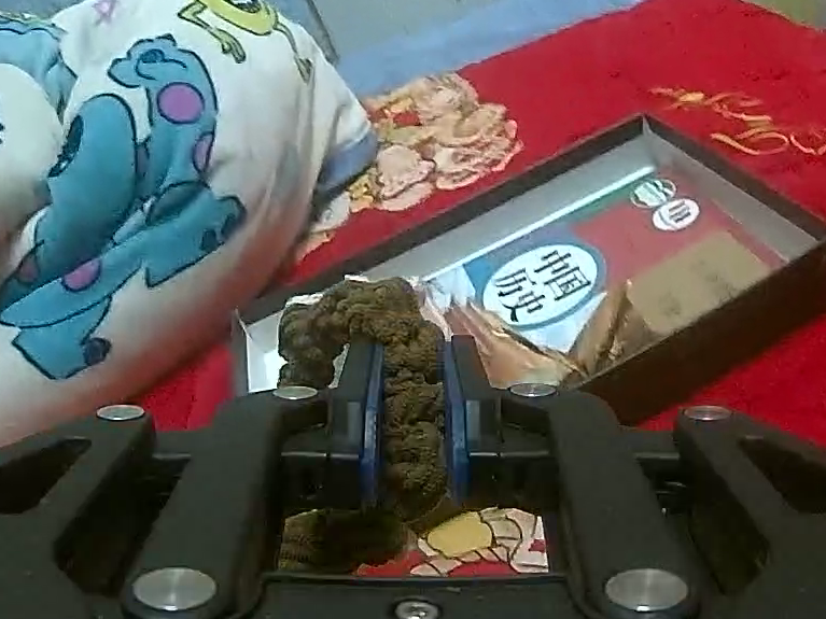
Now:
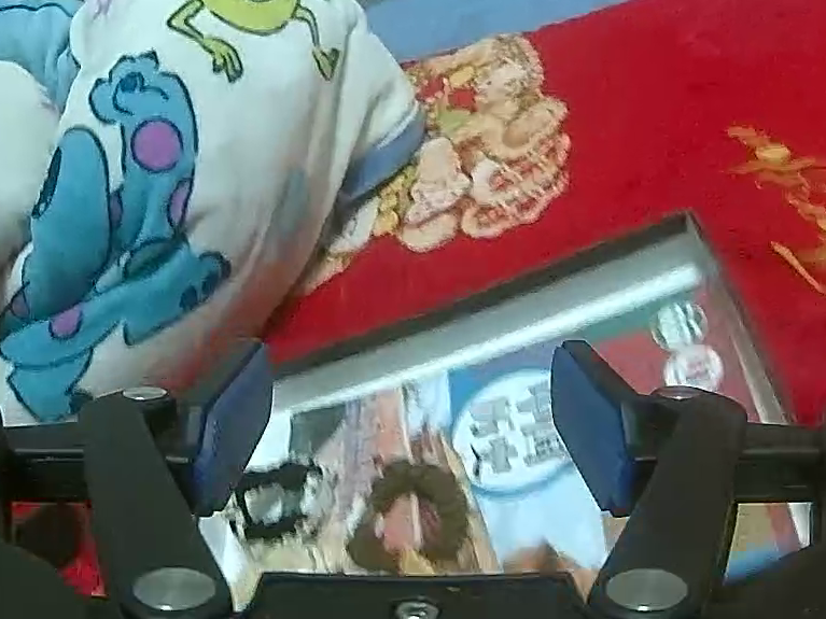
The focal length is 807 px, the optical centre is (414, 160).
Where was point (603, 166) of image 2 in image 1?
[550, 130]
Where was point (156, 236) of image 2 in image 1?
[183, 178]
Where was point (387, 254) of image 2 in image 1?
[371, 218]
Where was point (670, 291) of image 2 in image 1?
[637, 177]
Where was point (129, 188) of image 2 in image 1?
[156, 139]
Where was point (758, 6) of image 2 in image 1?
[653, 24]
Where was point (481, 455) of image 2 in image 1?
[514, 306]
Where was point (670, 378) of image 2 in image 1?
[659, 222]
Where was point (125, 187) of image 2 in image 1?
[152, 138]
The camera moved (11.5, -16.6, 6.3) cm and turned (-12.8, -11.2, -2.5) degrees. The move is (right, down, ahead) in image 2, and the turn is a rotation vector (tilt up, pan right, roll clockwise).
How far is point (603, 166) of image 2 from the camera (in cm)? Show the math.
Same point in image 1: (550, 130)
Lens distortion: small
Corrected for the turn = (550, 130) rotated by (12.8, 11.2, 2.5) degrees = (734, -52)
Parallax in y = -52 - 166 = -218 px
Pixels from centre = -52 - 160 = -212 px
Depth = (focal length × move down - pixels from centre × move ahead) / parallax = (807 × (-16.6) - (-212) × 6.3) / (-218) = (-13396.2 - (-1335.6)) / (-218) = -12060.6 / (-218) = 55.3 cm
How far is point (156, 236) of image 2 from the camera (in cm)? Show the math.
Same point in image 1: (183, 178)
Lens distortion: too large to triangulate
Estimated depth ≈ 50.3 cm
